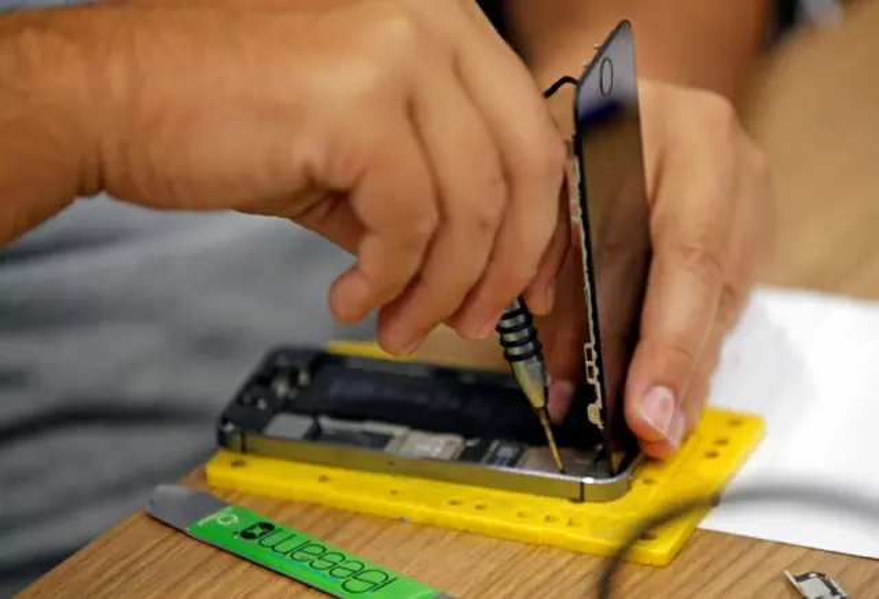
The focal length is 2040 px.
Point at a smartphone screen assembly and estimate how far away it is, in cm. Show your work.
Position in the image: (609, 235)
Opposite edges: (613, 33), (613, 470)
Apparent size = 470 − 33 = 437 px
Real size ≈ 11.8 cm
Distance = focal length × real size ÷ apparent size = 2040 × 11.8 ÷ 437 = 55.1 cm
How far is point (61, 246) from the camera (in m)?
0.669
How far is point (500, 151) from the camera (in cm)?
51.3
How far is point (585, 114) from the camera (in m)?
0.524
